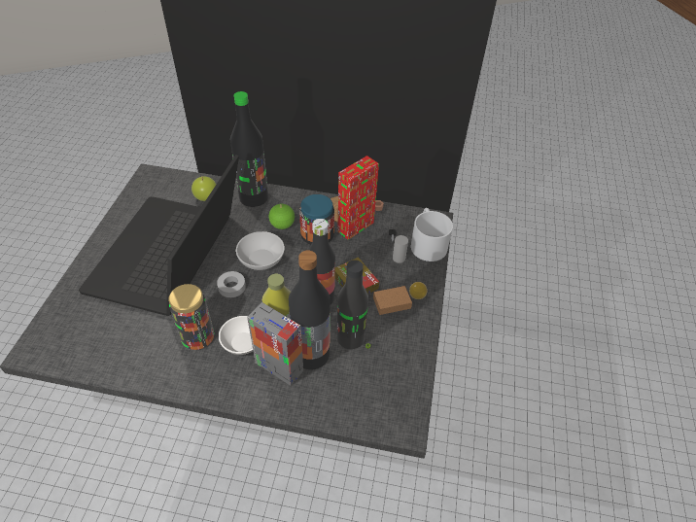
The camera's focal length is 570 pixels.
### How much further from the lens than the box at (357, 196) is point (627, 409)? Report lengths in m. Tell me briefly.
Around 0.80 meters, I think.

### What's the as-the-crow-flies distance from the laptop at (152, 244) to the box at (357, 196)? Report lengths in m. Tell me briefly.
About 0.50 meters, straight-line.

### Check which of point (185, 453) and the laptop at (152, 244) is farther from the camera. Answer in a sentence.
Point (185, 453) sits farther back.

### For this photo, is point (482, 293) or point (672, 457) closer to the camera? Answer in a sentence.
Point (672, 457) sits closer.

